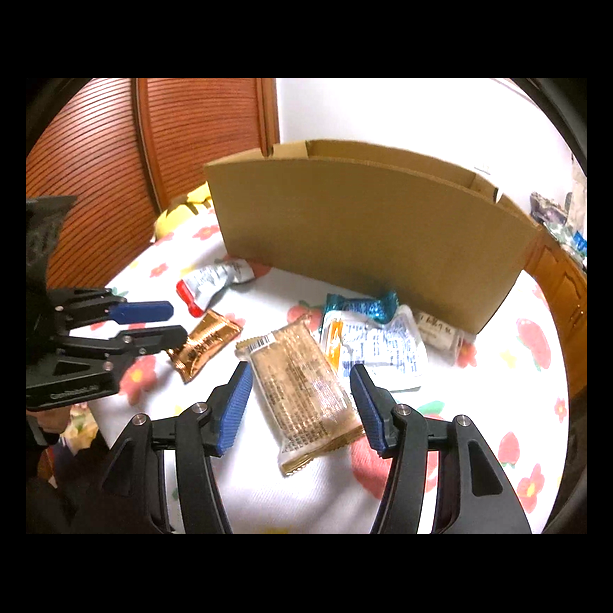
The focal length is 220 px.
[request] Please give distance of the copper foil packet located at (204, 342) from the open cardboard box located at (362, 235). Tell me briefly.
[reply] It comes to 151 millimetres.
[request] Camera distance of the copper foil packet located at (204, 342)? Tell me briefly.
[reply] Somewhere near 160 millimetres.
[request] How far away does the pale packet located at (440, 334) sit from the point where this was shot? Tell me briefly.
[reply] Depth: 149 millimetres.
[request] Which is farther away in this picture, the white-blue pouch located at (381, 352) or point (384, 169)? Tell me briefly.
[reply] My answer is the white-blue pouch located at (381, 352).
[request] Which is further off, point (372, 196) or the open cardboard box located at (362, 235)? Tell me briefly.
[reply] I'd go with the open cardboard box located at (362, 235).
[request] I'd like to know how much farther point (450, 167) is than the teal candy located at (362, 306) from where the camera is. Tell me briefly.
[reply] Point (450, 167) is farther by 45 millimetres.
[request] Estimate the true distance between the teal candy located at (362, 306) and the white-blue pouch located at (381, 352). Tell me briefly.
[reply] Best guess: 44 millimetres.
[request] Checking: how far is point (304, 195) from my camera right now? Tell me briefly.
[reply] Point (304, 195) sits about 151 millimetres away.
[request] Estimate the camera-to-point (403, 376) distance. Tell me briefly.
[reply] 138 millimetres, roughly.
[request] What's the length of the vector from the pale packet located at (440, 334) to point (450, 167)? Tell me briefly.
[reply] Around 274 millimetres, point to point.
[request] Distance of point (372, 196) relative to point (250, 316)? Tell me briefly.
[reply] 142 millimetres
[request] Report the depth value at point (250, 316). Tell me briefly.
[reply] Roughly 192 millimetres from the viewpoint.
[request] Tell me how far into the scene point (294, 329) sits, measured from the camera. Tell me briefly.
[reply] Close to 149 millimetres.
